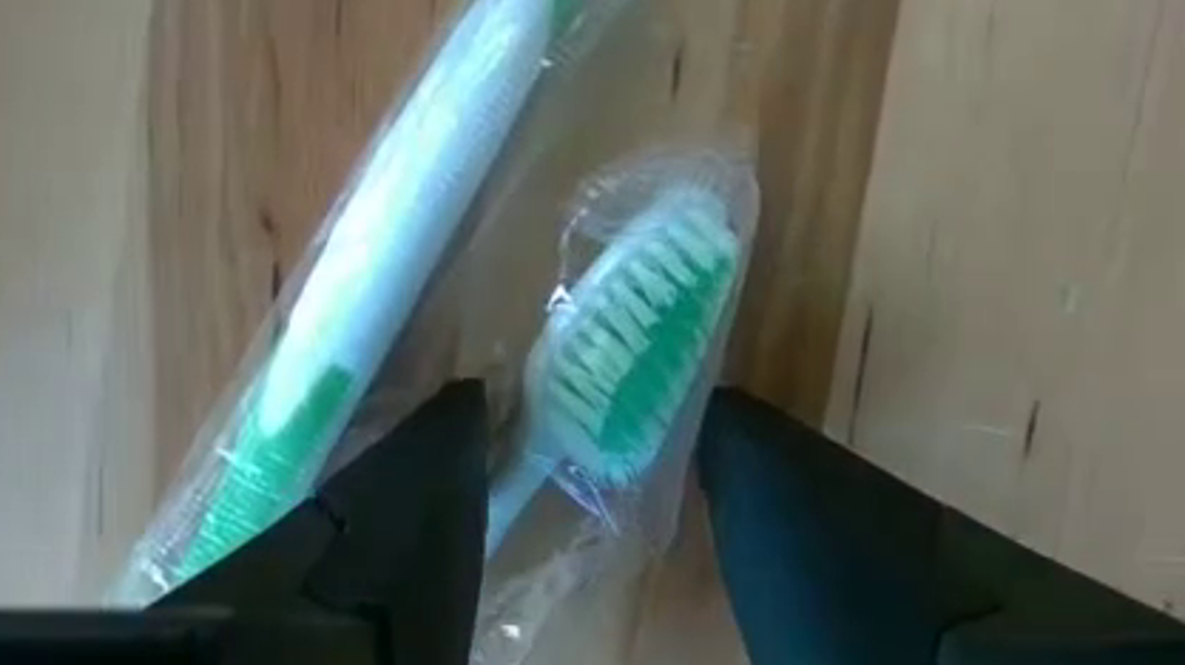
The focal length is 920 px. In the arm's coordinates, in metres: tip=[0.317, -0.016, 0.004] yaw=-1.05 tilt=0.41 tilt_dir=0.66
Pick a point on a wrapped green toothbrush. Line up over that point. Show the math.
Wrapped green toothbrush: pixel (637, 342)
Where the gripper would land: (599, 441)
Offset right in the image ≈ 0.004 m
Offset up in the image ≈ 0.011 m
Image right, in the arm's axes = (cos(yaw), sin(yaw)) = (cos(-1.05), sin(-1.05)) = (0.498, -0.867)
Image up, in the arm's axes = (-sin(yaw), cos(yaw)) = (0.867, 0.498)
Move = offset right * image right + offset up * image up = 0.004 * (0.498, -0.867) + 0.011 * (0.867, 0.498) = (0.012, 0.002) m
New position = tip + move = (0.317, -0.016) + (0.012, 0.002) = (0.329, -0.014) m
Length of the move = sqrt(0.012^2 + 0.002^2) = 0.012 m
Lined up to begin with (within 0.02 m)? 0.012 < 0.02, so yes
